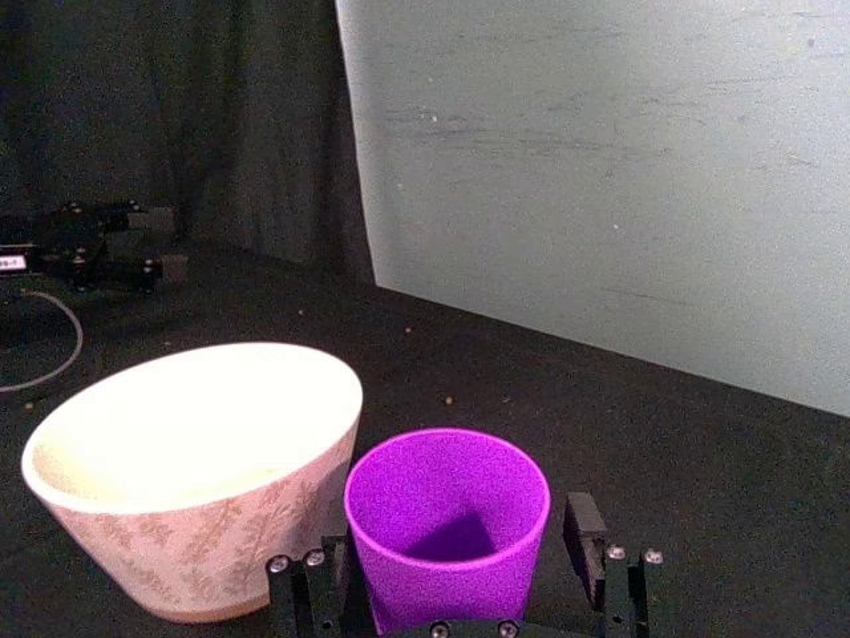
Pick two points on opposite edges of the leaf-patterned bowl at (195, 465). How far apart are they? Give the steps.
Real size ~ 12.9 cm
Opposite edges: (98, 564), (324, 354)
Size in the image = sqrt((324 - 98)**2 + (564 - 354)**2) = 309 px
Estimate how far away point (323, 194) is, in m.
0.945
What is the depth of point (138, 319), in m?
0.543
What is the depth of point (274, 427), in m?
0.289
